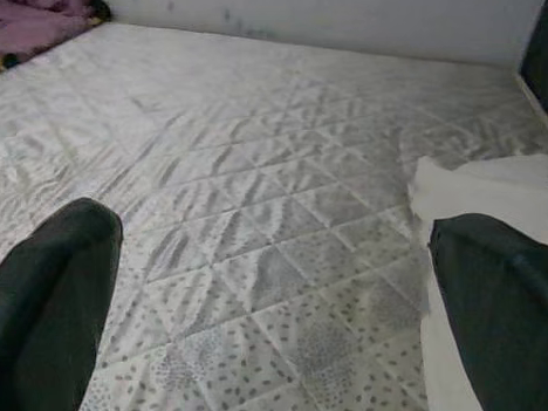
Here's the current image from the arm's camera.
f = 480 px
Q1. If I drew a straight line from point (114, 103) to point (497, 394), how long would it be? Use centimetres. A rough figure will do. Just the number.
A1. 104

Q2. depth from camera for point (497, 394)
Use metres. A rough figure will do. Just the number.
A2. 0.08

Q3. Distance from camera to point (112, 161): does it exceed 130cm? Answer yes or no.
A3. no

